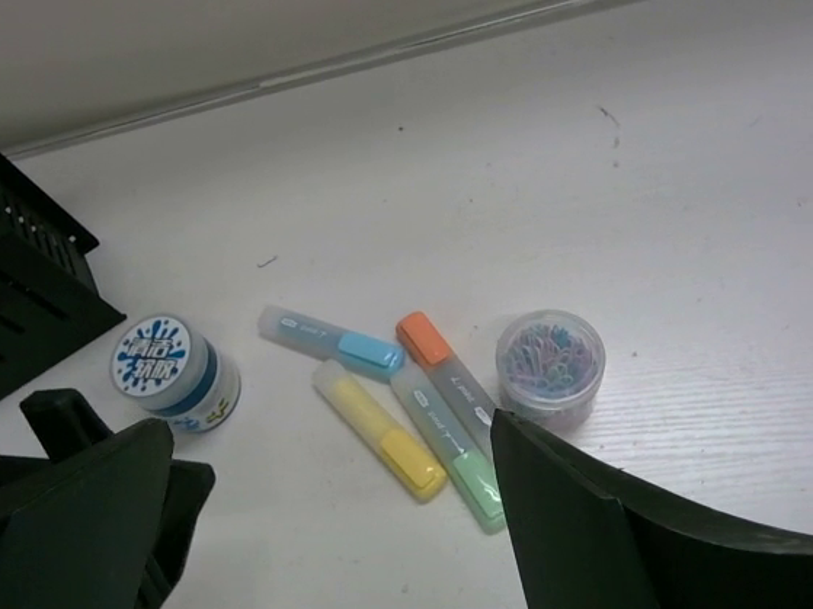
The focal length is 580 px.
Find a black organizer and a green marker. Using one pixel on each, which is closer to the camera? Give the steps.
Black organizer: pixel (13, 304), depth ≈ 42.6 cm
Green marker: pixel (442, 432), depth ≈ 36.0 cm
Depths: 36.0 < 42.6
Closer: green marker
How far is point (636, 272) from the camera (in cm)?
38.3
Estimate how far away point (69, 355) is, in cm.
49.2
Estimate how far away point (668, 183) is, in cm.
40.4
